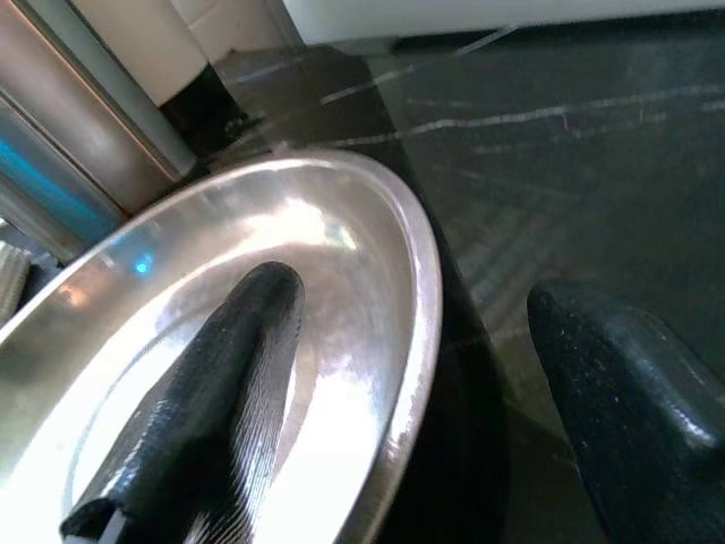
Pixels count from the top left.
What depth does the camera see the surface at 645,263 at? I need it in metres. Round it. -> 0.12
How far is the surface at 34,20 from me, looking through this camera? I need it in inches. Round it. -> 9
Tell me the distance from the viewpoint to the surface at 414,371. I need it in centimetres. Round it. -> 8
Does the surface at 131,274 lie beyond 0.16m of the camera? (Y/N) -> Y
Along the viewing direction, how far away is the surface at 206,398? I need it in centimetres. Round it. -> 6
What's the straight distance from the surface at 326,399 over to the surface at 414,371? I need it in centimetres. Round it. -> 6
